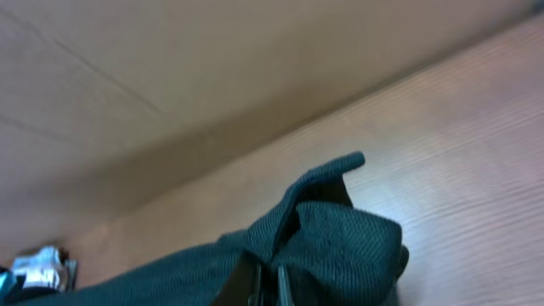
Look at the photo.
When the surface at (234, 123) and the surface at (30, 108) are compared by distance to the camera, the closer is the surface at (30, 108).
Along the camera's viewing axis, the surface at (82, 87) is 34.8cm out.
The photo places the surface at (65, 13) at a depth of 26.9cm.
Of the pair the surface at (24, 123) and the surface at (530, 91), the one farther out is the surface at (530, 91).
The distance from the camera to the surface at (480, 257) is 39.4cm.
